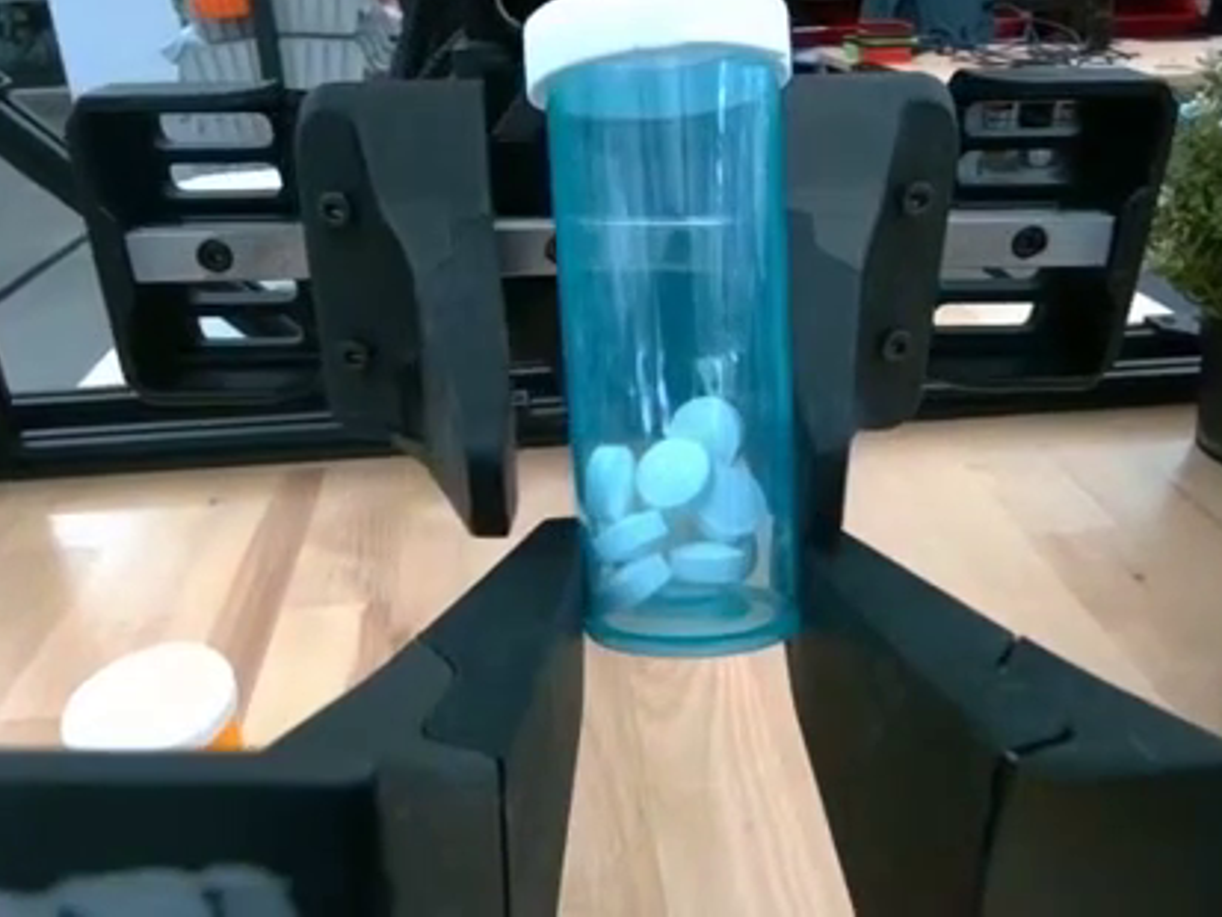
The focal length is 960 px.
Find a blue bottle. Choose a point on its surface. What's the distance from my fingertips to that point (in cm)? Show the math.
Where the fingertips would meet: pixel (675, 552), depth ≈ 10.9 cm
Blue bottle: pixel (655, 54), depth ≈ 9.0 cm
Ahead = object depth − fingertip depth = 9.0 − 10.9 = -1.9 cm
Right of the fingertips ≈ -0.4 cm
Down from the fingertips ≈ -5.0 cm
Total distance = √(ahead² + right² + down²) = √((-1.9)² + (-0.4)² + (-5.0)²) = 5.4 cm
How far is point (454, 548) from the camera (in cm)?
43.6
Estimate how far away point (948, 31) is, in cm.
316.1
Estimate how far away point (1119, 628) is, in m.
0.369
